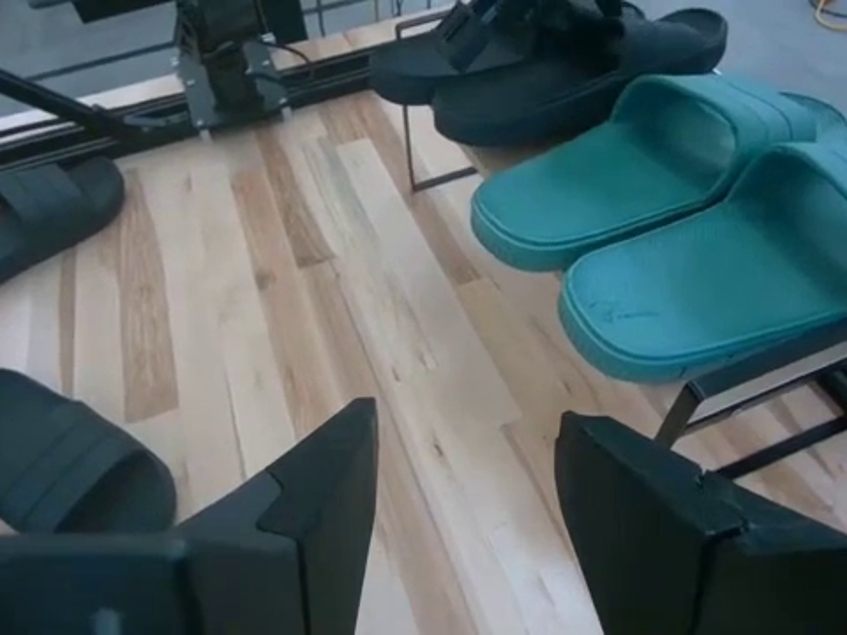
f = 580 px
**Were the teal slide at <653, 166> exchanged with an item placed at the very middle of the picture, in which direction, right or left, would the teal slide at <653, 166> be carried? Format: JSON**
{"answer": "left"}

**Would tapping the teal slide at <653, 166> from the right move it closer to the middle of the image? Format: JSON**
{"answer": "yes"}

